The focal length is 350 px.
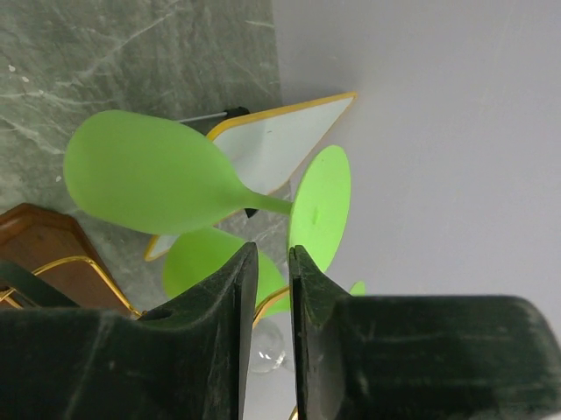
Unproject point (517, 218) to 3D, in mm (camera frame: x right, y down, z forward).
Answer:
(316, 15, 468)

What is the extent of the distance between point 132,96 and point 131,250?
0.17 m

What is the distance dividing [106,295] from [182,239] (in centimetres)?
13.1

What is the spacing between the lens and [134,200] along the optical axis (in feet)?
0.67

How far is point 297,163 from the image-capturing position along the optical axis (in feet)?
1.83

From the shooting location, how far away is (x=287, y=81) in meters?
0.54

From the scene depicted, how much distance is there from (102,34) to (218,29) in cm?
14.9

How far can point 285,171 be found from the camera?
533mm

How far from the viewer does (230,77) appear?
1.478 feet

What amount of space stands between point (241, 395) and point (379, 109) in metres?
0.45

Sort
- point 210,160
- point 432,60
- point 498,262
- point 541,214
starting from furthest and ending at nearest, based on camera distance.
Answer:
point 498,262
point 541,214
point 432,60
point 210,160

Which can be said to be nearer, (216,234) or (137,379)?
(137,379)

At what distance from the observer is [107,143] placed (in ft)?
0.68

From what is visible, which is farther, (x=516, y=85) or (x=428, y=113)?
(x=428, y=113)

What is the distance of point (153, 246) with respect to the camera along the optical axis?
361 mm

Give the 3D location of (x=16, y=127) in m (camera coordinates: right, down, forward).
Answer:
(-0.212, -0.063, 0.266)

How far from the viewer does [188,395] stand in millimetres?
61
